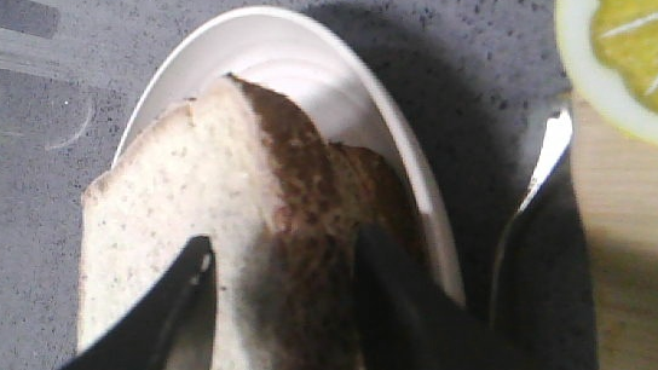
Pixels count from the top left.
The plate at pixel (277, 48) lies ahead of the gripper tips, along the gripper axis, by 3.6 inches.
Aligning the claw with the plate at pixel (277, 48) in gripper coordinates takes 0.2 inches to the left and 0.9 inches up.
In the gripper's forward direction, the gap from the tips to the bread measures 1.0 inches.
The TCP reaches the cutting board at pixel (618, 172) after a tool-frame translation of 2.3 inches to the right, 0.9 inches up and 0.0 inches forward.
